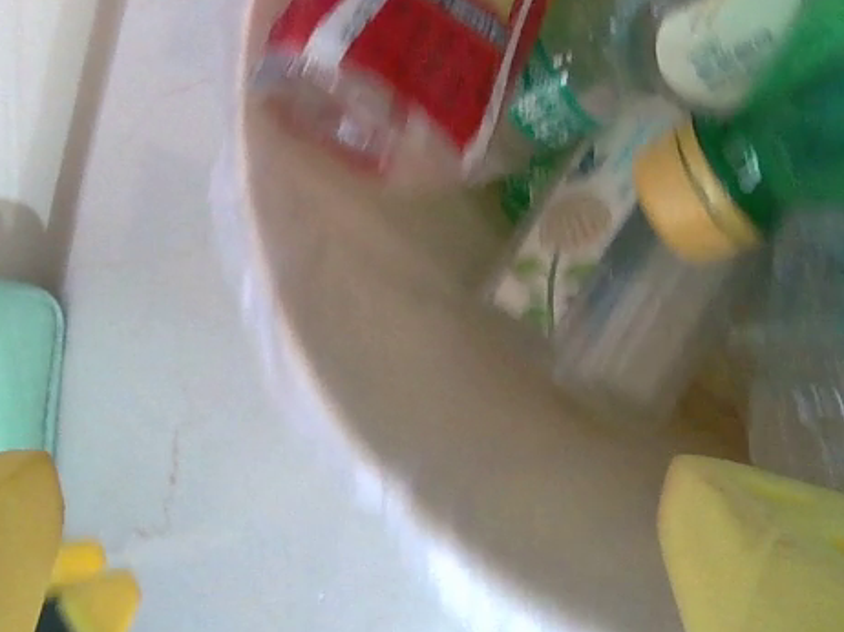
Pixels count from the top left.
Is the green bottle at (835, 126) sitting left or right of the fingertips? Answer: Right.
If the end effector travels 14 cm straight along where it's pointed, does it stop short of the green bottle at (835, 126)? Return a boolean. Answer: False
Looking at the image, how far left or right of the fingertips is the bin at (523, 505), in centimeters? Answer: Right by 3.7 cm.
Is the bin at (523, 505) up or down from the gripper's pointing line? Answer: Down.
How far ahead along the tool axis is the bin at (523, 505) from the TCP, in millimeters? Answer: Around 48 mm.
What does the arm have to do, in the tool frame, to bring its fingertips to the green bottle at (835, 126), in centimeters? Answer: Right by 9.5 cm, up by 2.7 cm, forward by 6.9 cm.
